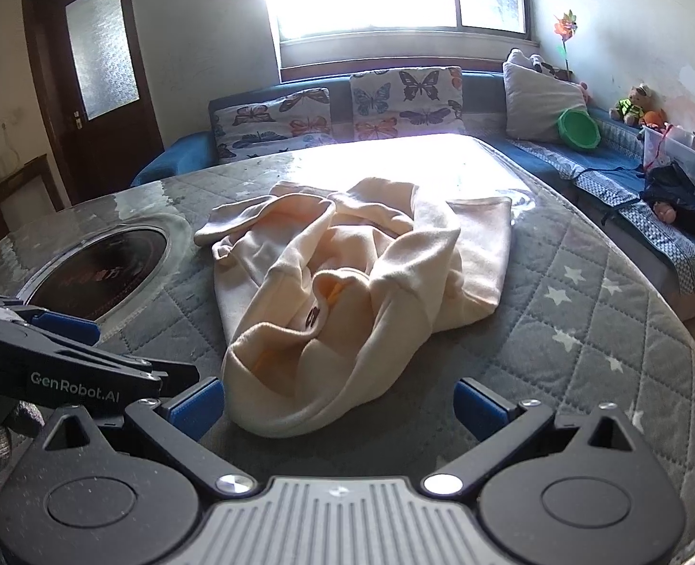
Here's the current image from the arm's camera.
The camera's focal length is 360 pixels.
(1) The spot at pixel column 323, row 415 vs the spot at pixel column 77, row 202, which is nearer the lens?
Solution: the spot at pixel column 323, row 415
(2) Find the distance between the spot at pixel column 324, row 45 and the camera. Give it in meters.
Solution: approx. 2.11 metres
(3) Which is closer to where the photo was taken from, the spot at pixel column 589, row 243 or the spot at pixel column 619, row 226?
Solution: the spot at pixel column 589, row 243
